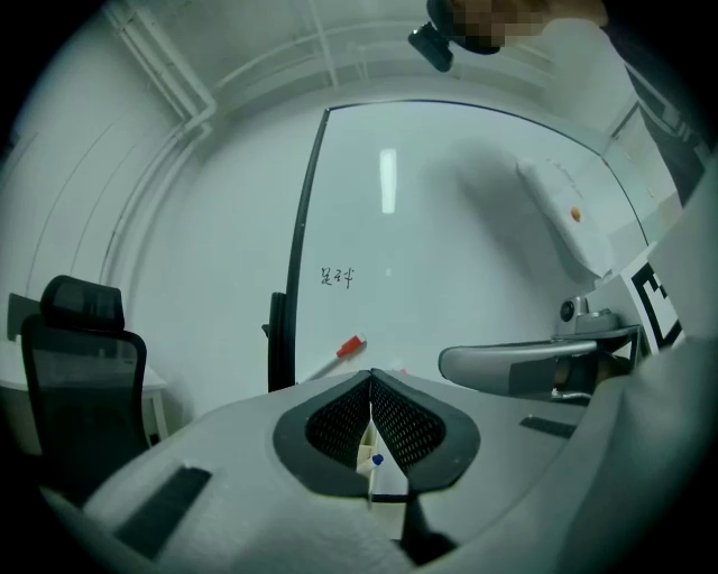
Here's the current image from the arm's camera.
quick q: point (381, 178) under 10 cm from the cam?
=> Nope
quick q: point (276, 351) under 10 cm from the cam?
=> Nope
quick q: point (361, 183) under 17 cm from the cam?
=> Nope
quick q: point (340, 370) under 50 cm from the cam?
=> Yep
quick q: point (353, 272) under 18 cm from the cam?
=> Nope
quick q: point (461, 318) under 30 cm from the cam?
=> Yep
